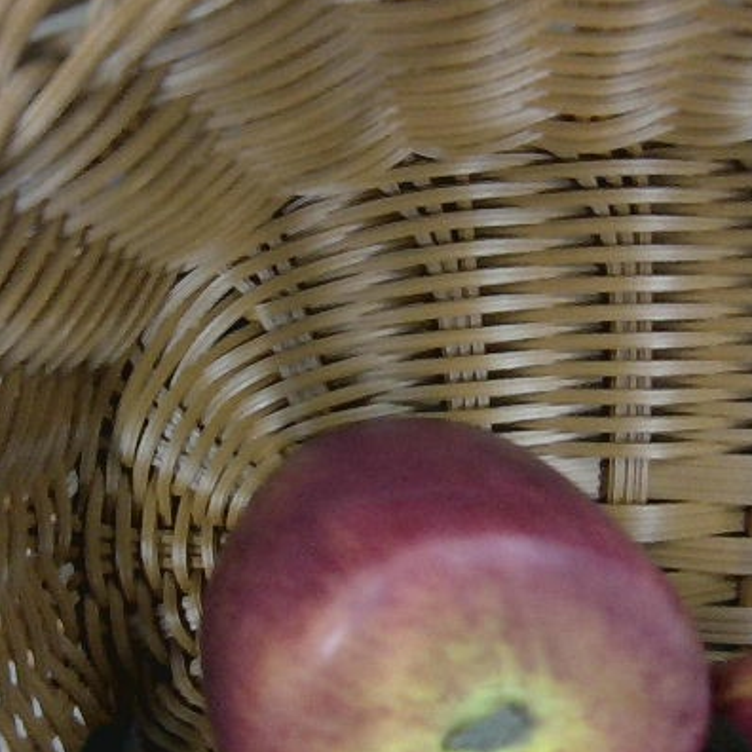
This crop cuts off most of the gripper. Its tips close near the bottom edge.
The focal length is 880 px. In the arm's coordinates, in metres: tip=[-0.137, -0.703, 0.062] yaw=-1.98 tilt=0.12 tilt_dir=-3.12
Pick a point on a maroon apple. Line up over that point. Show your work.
Maroon apple: pixel (456, 673)
Spot straight below the gripper: (384, 658)
Gap right in the image ≈ 0.004 m
Gap up in the image ≈ 0.032 m
Image right, in the arm's axes = (cos(yaw), sin(yaw)) = (cos(-1.98), sin(-1.98)) = (-0.398, -0.917)
Image up, in the arm's axes = (-sin(yaw), cos(yaw)) = (0.917, -0.398)
Move = gap right × image right + gap up × image up = 0.004 × (-0.398, -0.917) + 0.032 × (0.917, -0.398) = (0.028, -0.016) m
Target = tip + move = (-0.137, -0.703) + (0.028, -0.016) = (-0.109, -0.719) m
Length of the move = √(0.028² + (-0.016)²) = 0.032 m
Lined up to begin with (within 0.02 m)? 0.032 ≥ 0.02, so no
